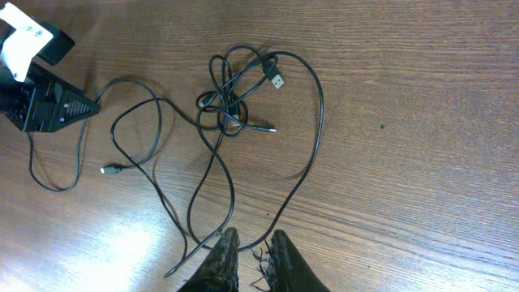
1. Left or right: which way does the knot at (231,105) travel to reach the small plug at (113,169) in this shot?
left
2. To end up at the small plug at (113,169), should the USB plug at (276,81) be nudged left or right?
left
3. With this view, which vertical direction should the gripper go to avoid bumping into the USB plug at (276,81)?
down
